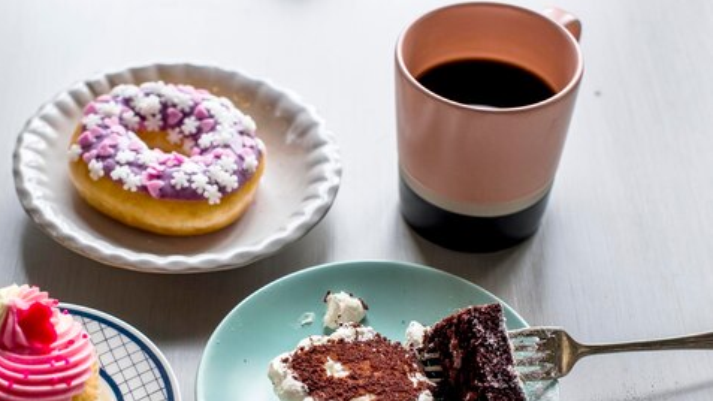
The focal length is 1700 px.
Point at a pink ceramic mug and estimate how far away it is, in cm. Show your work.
Location: (482, 120)
Edges: (458, 249), (505, 6)
Apparent size = √((505 - 458)² + (249 - 6)²) = 248 px
Actual size ≈ 11.7 cm
Depth = focal length × actual size / apparent size = 1700 × 11.7 / 248 = 80.2 cm
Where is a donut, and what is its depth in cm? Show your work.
Location: (166, 157)
Edges: (71, 144), (263, 171)
Apparent size = √((263 - 71)² + (171 - 144)²) = 194 px
Actual size ≈ 9.5 cm
Depth = focal length × actual size / apparent size = 1700 × 9.5 / 194 = 83.2 cm
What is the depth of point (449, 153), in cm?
78.5
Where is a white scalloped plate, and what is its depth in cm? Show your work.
Location: (223, 249)
Edges: (17, 183), (340, 171)
Apparent size = √((340 - 17)² + (183 - 171)²) = 323 px
Actual size ≈ 16.2 cm
Depth = focal length × actual size / apparent size = 1700 × 16.2 / 323 = 85.3 cm
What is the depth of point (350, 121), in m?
0.91
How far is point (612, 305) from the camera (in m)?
0.81
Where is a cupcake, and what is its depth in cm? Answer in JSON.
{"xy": [17, 386], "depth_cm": 69.0}
